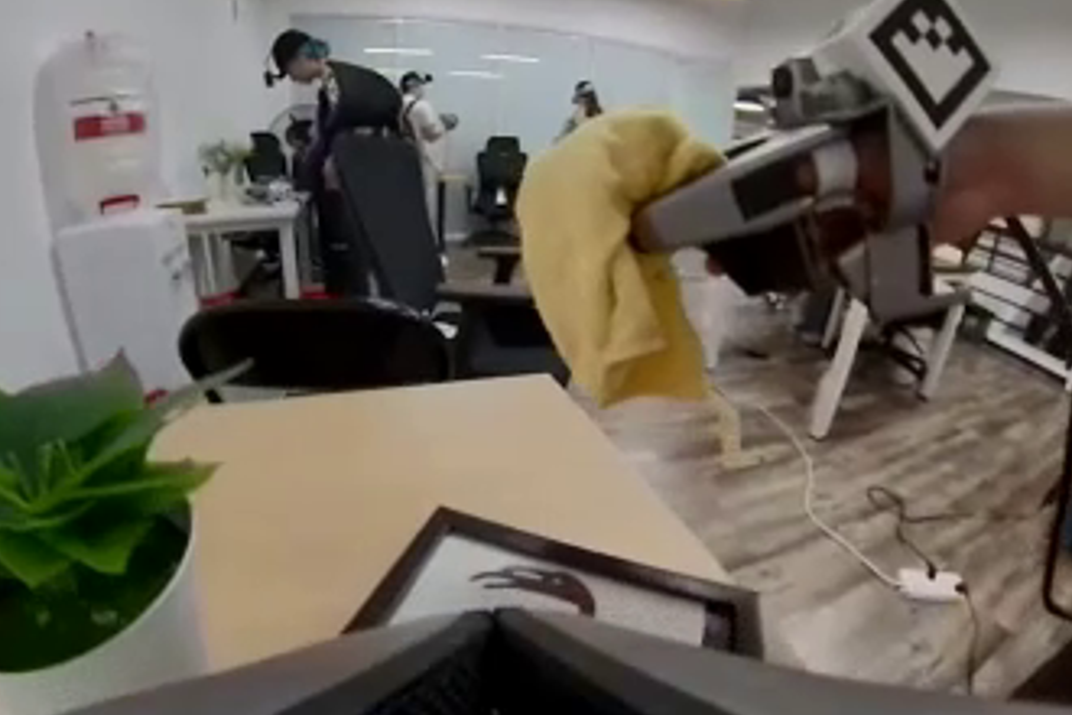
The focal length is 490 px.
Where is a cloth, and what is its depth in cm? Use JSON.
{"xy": [609, 255], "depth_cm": 21.5}
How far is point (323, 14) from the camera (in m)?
3.888
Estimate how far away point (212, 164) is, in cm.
220.1
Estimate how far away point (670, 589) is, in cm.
24.9
